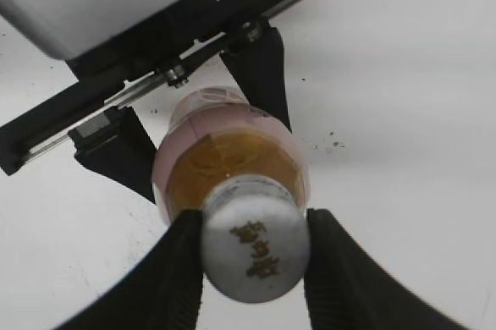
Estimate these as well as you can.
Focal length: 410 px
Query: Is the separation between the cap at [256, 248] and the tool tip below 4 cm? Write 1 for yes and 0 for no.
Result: 1
